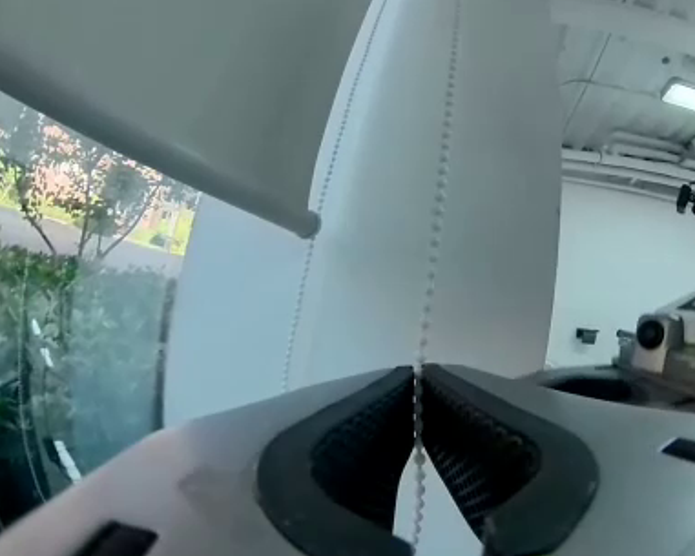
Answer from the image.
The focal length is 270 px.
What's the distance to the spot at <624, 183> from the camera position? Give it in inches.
65.9 inches.
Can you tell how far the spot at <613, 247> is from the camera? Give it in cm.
177.1 centimeters.
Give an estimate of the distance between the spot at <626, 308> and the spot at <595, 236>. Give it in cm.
74.3 centimeters.
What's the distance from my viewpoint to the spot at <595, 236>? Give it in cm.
185.1 centimeters.
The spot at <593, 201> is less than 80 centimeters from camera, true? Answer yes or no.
No.
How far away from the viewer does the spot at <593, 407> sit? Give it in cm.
5.5 centimeters.
